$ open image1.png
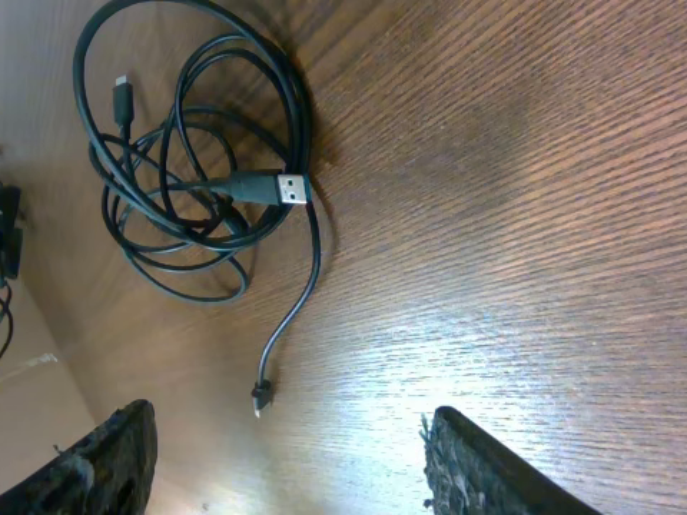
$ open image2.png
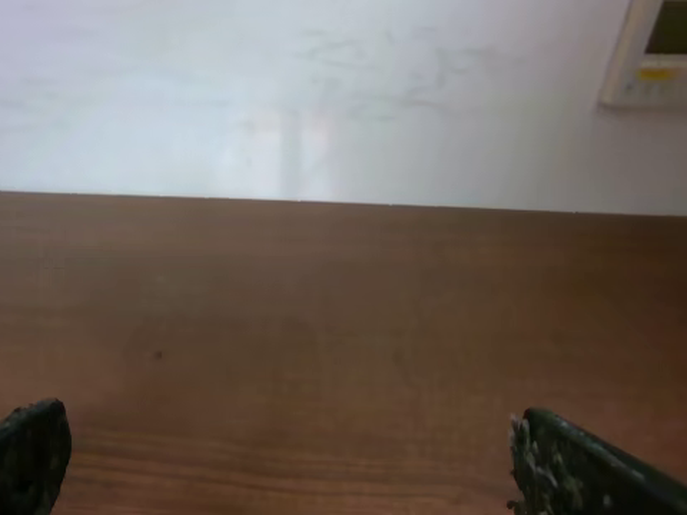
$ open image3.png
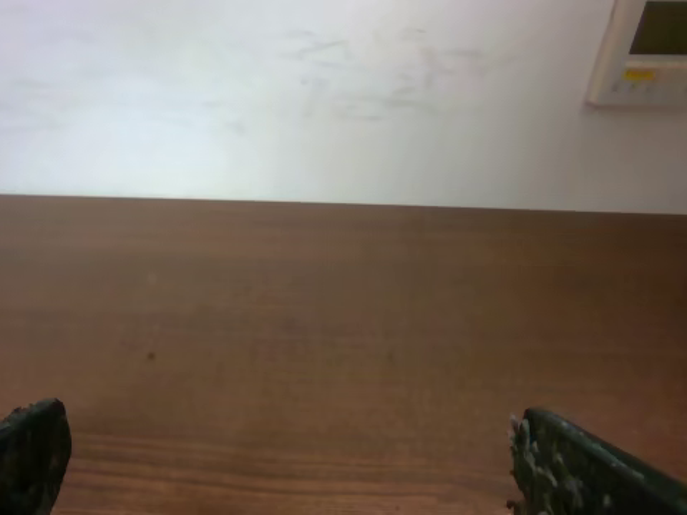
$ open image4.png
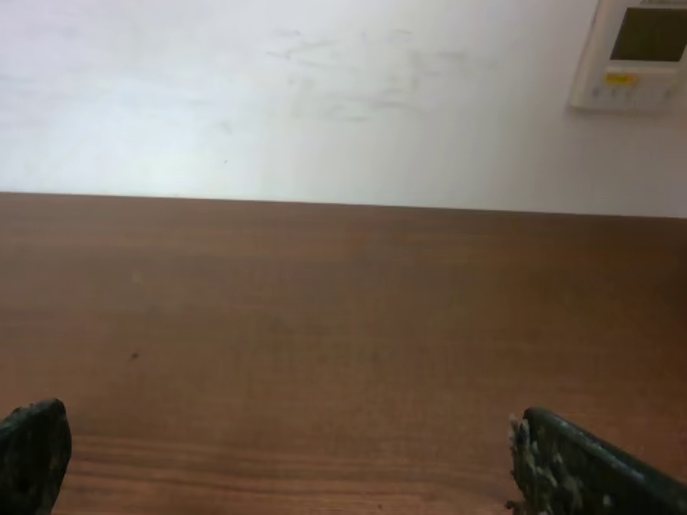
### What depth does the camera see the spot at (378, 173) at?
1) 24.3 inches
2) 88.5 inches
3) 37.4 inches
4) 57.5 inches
1) 24.3 inches

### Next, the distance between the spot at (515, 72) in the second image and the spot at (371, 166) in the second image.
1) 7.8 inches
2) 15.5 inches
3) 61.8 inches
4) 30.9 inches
1) 7.8 inches

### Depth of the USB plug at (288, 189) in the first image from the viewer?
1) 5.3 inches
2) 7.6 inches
2) 7.6 inches

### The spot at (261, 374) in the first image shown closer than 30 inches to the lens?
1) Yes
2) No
1) Yes

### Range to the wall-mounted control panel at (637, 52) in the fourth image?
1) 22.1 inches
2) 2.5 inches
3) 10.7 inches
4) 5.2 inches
1) 22.1 inches

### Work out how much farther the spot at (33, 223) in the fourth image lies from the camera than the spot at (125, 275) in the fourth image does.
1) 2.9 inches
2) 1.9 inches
1) 2.9 inches

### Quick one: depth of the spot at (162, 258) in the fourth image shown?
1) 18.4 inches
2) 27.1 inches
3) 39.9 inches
1) 18.4 inches

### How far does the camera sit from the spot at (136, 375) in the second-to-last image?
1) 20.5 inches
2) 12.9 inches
2) 12.9 inches

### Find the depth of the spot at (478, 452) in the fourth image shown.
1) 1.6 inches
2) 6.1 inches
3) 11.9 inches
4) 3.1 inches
3) 11.9 inches

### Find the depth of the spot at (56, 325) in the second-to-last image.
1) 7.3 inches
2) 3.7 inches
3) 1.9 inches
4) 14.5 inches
4) 14.5 inches

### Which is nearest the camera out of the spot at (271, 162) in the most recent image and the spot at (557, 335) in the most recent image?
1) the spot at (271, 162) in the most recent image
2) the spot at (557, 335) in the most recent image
2) the spot at (557, 335) in the most recent image

